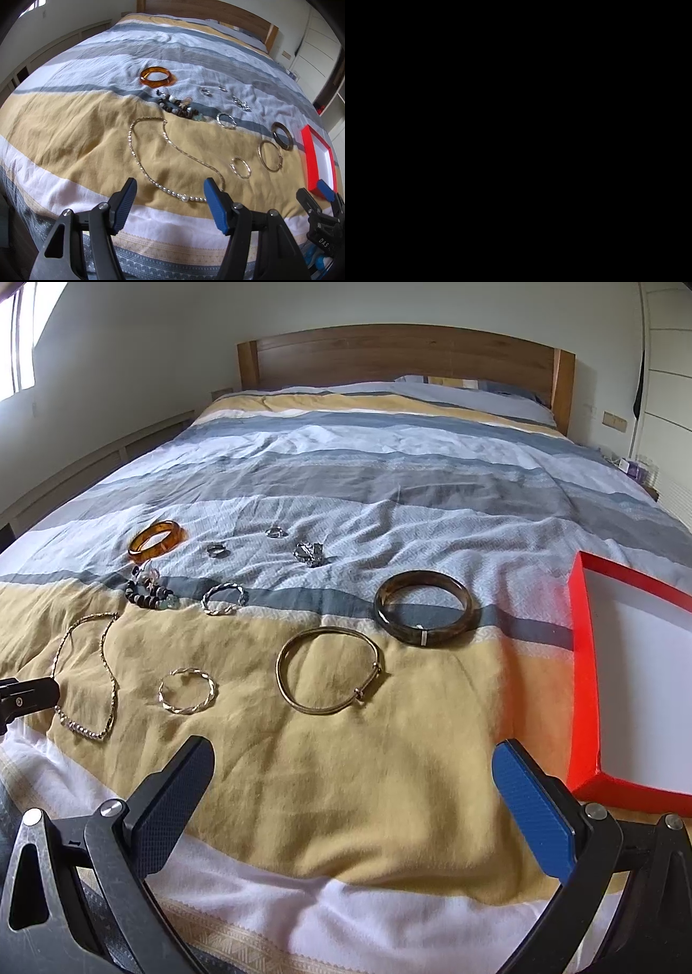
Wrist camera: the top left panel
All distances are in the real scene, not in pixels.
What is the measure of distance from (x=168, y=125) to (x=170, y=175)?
8.6cm

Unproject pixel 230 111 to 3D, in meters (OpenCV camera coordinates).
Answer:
(0.123, -0.070, 0.249)

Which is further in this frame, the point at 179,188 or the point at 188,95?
the point at 188,95

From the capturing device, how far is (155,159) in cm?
16.7

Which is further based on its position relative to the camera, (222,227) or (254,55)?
(254,55)

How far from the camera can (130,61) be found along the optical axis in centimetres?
30.5

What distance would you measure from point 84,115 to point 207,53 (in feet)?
1.66

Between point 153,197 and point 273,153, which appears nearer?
point 153,197

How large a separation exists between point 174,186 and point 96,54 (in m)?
0.53

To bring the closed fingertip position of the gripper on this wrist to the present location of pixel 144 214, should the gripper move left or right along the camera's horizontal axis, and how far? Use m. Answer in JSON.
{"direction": "left", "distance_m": 0.030}

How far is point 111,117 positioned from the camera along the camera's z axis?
0.629ft

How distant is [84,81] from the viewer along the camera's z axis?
244 mm

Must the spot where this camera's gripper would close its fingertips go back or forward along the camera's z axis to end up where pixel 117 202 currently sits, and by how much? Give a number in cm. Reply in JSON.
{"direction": "back", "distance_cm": 5.4}

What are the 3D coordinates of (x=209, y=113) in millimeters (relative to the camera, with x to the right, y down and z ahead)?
(70, -59, 233)

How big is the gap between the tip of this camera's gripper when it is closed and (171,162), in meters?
0.04

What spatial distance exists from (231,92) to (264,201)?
0.871ft

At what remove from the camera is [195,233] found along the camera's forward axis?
116 mm

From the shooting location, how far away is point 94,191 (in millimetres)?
136

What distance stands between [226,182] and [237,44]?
1218 millimetres

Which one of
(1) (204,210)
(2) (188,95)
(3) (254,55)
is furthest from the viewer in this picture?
(3) (254,55)

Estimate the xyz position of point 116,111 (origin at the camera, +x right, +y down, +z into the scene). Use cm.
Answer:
(-8.8, -5.5, 19.6)

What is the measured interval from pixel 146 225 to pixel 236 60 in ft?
2.22

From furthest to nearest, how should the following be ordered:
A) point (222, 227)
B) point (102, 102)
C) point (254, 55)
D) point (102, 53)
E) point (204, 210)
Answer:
point (254, 55), point (102, 53), point (102, 102), point (204, 210), point (222, 227)

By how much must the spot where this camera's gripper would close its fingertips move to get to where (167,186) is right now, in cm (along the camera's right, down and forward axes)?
(-0.4, 1.4, 2.0)

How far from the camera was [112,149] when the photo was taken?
0.17 meters

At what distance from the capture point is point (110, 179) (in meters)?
0.15

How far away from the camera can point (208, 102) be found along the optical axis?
0.25 m
